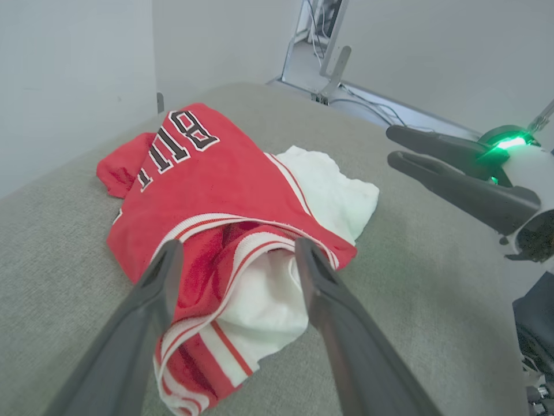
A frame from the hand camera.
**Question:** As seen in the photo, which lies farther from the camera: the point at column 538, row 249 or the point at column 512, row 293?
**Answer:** the point at column 512, row 293

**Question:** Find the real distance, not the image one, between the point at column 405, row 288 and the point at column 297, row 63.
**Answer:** 43.9 inches

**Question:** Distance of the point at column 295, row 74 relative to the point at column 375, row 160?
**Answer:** 34.8 inches

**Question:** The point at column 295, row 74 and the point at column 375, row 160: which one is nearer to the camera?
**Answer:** the point at column 375, row 160

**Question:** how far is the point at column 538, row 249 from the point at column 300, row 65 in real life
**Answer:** 47.0 inches

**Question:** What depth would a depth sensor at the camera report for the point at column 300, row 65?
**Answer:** 47.8 inches

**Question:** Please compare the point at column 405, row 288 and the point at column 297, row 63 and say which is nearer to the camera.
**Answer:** the point at column 405, row 288

